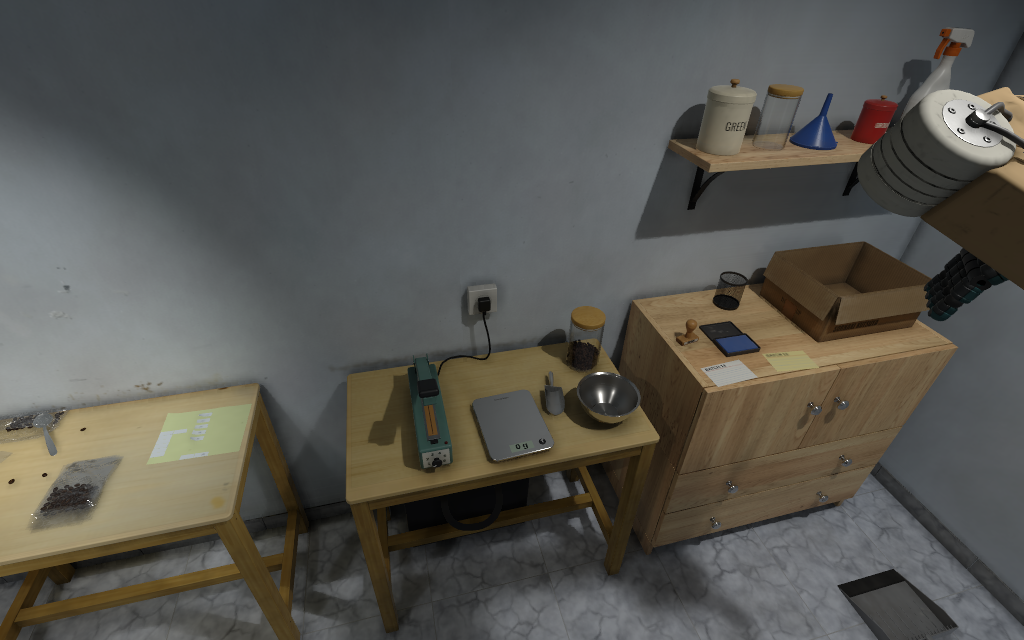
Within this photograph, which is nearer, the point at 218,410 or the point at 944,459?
the point at 218,410

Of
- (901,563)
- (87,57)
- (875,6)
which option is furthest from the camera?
(901,563)

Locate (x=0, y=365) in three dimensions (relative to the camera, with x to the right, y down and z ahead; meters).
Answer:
(-1.266, 0.113, 1.234)

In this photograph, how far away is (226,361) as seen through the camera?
4.554 ft

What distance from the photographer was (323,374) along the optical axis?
1.497 meters

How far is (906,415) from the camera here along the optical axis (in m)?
1.627

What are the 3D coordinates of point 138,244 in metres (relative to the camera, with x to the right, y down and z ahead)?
(-0.864, -0.175, 1.153)

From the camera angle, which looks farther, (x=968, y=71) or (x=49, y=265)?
(x=968, y=71)

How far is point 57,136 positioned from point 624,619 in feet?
6.357

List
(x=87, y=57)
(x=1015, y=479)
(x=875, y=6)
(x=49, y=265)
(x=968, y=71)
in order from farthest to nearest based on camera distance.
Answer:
(x=1015, y=479) → (x=968, y=71) → (x=875, y=6) → (x=49, y=265) → (x=87, y=57)

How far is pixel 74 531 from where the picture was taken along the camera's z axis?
3.495 ft

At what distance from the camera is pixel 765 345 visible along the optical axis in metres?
1.449

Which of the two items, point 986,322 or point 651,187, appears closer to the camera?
point 651,187

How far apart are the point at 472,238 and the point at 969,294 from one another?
1018 mm

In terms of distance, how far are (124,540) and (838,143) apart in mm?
1973

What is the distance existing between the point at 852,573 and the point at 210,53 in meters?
2.399

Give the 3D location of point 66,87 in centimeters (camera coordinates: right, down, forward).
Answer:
(-85.5, -44.6, 95.7)

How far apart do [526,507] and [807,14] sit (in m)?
1.659

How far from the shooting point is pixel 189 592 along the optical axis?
1.640 meters

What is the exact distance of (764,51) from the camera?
4.153ft

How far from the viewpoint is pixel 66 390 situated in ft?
4.321

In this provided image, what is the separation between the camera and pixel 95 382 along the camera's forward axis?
132.5 cm

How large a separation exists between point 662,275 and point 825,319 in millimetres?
472
